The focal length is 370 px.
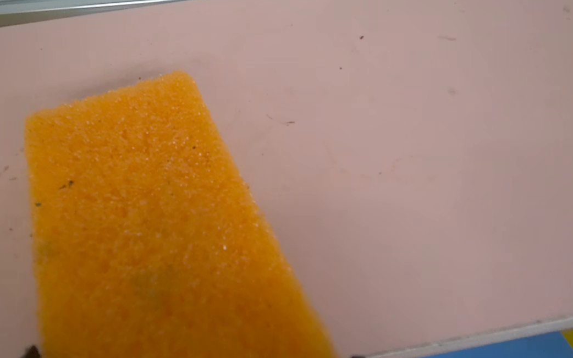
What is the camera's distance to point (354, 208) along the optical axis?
143 millimetres

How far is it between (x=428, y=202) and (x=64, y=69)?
0.574ft

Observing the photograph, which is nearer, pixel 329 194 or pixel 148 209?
pixel 148 209

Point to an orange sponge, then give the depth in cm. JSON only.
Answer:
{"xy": [150, 250], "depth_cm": 10.3}

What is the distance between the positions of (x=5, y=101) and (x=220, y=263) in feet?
0.45

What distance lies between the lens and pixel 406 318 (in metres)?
0.12

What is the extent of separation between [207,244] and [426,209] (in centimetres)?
8.1

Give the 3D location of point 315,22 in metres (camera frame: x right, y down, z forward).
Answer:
(0.014, -0.082, 0.215)

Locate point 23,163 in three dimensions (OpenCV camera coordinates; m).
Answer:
(-0.109, -0.006, 0.133)

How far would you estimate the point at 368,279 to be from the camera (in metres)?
0.13

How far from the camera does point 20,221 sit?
0.12 meters

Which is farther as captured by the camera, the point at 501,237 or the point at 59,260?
the point at 501,237

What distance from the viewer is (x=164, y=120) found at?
0.14 metres

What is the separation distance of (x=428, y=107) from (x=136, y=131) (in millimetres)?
126

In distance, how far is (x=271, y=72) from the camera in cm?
18.5

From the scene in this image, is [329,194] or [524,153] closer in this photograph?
[329,194]

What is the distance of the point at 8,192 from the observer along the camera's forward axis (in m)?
0.12

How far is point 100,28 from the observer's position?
7.63 inches
